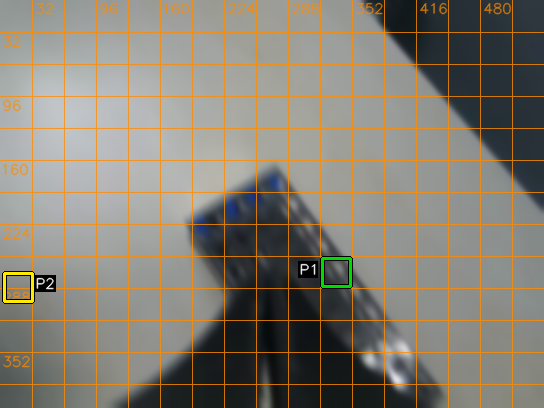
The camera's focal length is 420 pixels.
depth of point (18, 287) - 0.436 m
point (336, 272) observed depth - 0.409 m
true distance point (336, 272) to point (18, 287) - 0.325 m
